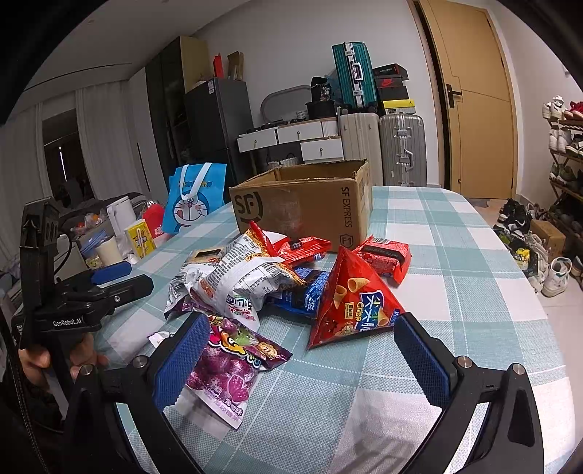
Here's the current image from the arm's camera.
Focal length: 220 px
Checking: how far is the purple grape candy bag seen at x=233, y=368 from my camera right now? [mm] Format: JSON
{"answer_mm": 152}

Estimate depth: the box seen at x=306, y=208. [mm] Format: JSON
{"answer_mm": 320}

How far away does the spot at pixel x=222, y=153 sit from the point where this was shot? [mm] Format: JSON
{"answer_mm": 2214}

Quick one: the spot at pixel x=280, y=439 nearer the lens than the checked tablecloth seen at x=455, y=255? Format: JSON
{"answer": true}

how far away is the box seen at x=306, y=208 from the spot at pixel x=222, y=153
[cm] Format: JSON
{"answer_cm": 233.1}

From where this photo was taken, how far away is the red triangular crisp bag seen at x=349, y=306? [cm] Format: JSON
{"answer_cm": 17.8}

